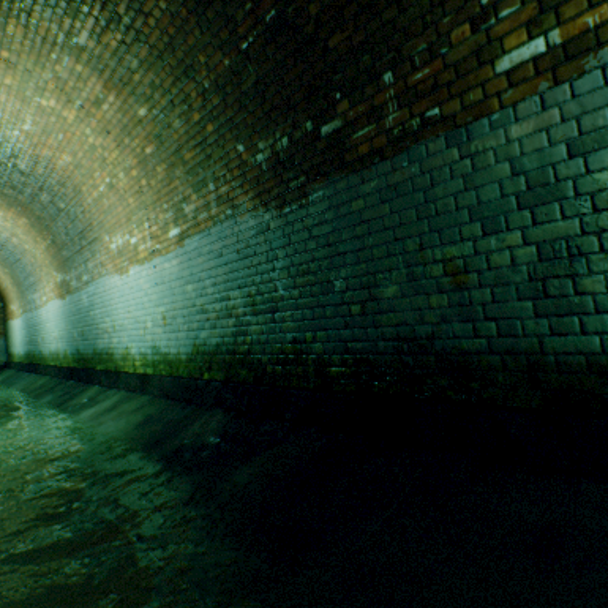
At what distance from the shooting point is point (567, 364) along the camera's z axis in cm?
239

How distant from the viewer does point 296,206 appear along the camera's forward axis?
421 centimetres

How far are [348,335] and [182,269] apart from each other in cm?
326

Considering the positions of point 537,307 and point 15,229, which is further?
point 15,229

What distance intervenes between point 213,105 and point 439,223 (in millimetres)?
3051

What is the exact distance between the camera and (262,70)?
4179mm

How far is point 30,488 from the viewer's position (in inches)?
206

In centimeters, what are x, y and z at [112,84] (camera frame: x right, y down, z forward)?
(-226, -264, 600)

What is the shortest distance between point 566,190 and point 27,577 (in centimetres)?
366

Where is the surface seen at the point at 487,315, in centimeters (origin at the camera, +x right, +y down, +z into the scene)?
(102, 5, 275)

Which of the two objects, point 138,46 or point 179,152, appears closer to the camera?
point 138,46

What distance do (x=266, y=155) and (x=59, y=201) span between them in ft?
23.7

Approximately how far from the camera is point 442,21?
270cm

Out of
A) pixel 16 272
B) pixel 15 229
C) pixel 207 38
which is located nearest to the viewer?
pixel 207 38

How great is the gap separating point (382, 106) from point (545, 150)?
125 centimetres

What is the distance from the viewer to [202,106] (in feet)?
16.8

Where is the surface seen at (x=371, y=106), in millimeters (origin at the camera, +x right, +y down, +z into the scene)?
(466, -1364, 3299)

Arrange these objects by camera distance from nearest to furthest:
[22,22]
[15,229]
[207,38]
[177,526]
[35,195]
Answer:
[177,526]
[207,38]
[22,22]
[35,195]
[15,229]

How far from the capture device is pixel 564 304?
236 cm

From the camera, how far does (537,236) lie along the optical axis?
243cm

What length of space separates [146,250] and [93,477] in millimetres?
3560

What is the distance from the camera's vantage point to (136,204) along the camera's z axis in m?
7.48

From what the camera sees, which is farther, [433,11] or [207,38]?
[207,38]
